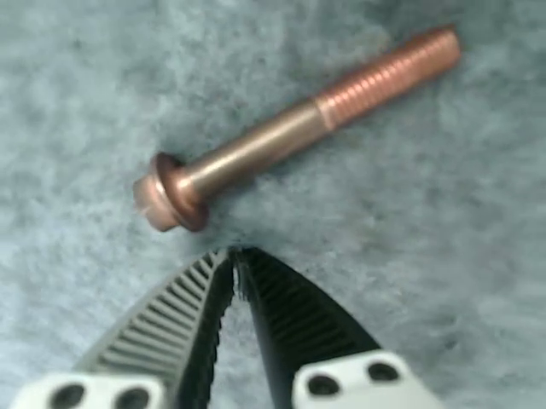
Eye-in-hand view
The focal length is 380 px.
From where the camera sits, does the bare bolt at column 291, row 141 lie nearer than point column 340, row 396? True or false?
False.
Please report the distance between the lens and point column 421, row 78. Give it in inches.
Close to 3 inches.
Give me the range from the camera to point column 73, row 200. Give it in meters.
Maybe 0.11 meters.
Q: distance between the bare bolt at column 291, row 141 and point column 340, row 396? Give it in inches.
Roughly 2 inches.
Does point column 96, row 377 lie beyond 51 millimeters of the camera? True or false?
True.
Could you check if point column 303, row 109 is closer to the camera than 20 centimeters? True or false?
True.
